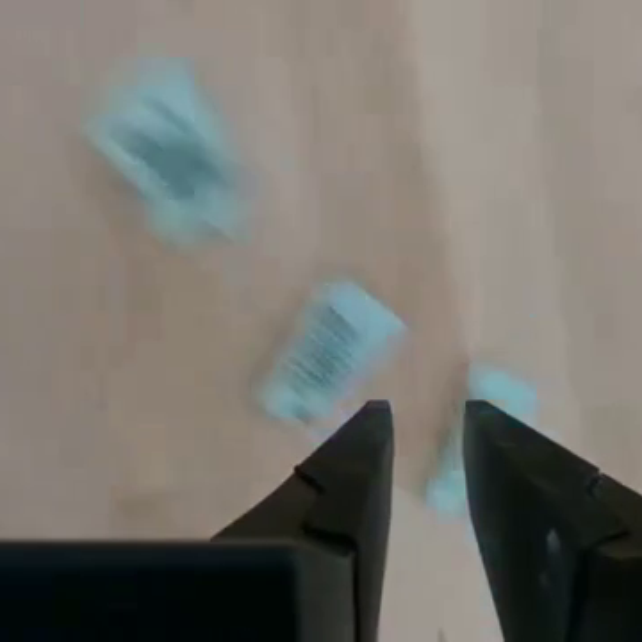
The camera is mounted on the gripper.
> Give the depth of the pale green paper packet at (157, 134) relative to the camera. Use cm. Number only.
18.2
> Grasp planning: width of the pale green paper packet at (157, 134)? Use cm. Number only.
3.3
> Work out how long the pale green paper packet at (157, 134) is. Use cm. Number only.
5.2
